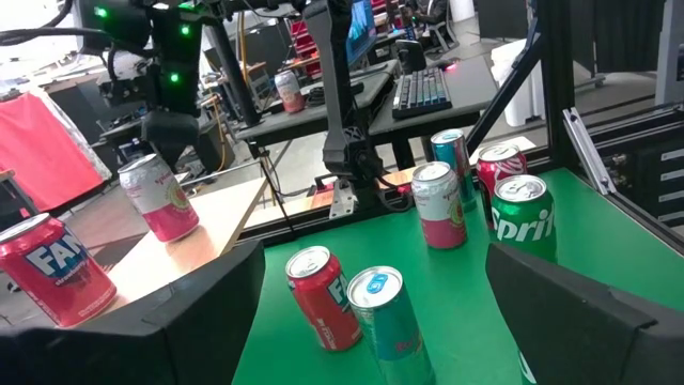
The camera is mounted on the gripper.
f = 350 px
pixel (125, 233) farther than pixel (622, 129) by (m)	3.052
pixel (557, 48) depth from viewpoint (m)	0.533
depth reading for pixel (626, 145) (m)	0.602
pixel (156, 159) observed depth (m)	0.478
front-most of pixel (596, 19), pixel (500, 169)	pixel (500, 169)
